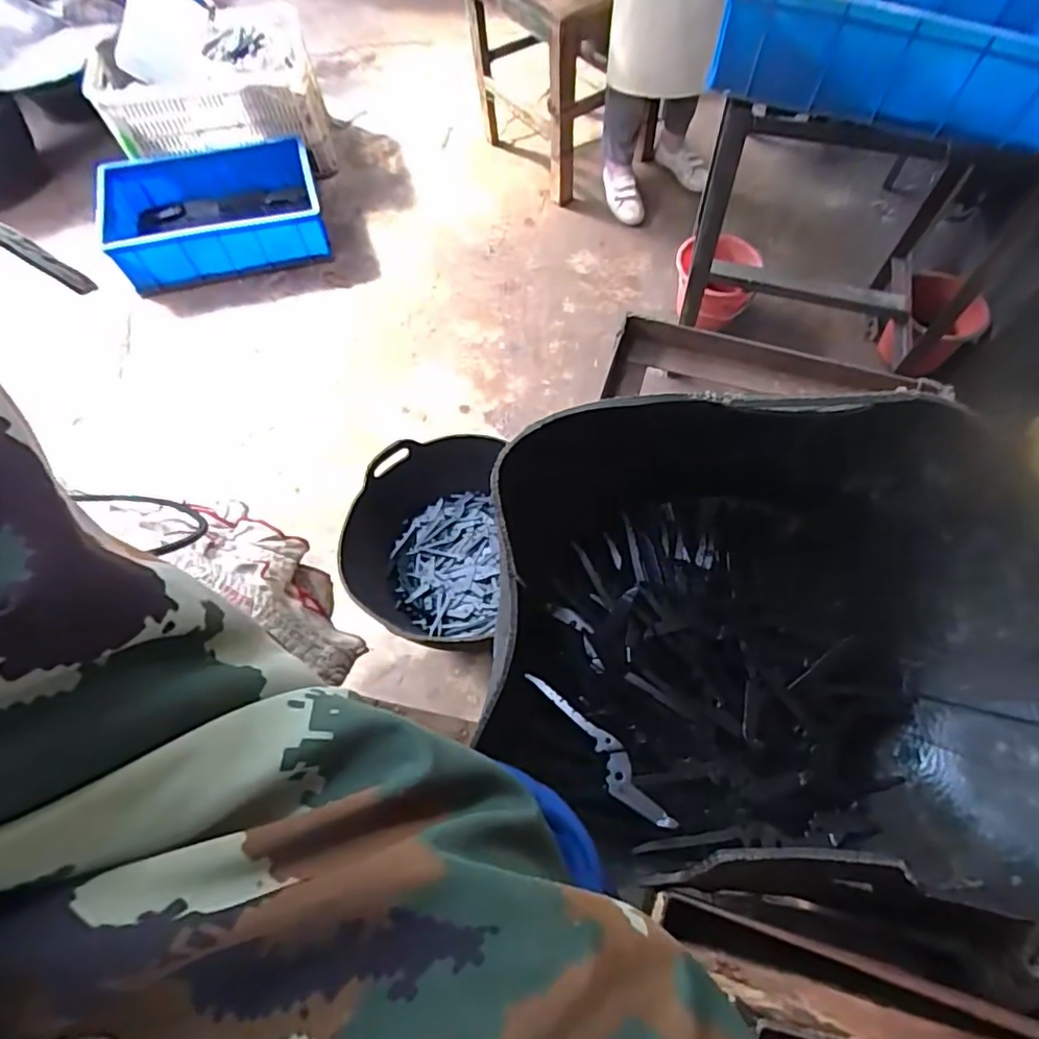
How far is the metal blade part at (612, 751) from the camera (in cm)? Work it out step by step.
Opposite edges: (526, 673), (676, 829)
True size ≈ 16.1 cm
Size in the image = √((676 − 526)² + (829 − 673)²) = 216 px
Focal length ≈ 590 px
Depth = focal length × true size / size in the image = 590 × 16.1 / 216 = 44.0 cm
